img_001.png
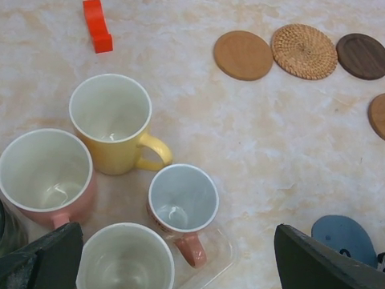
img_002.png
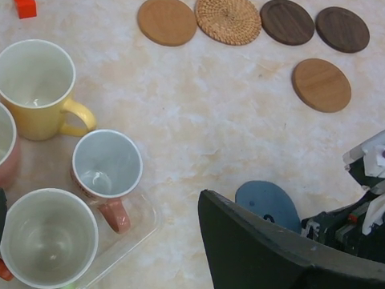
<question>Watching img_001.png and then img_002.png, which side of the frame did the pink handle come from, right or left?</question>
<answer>Right</answer>
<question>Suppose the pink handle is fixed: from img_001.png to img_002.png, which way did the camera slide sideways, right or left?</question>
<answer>Right</answer>
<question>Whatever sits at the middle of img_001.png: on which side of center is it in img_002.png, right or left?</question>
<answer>Left</answer>
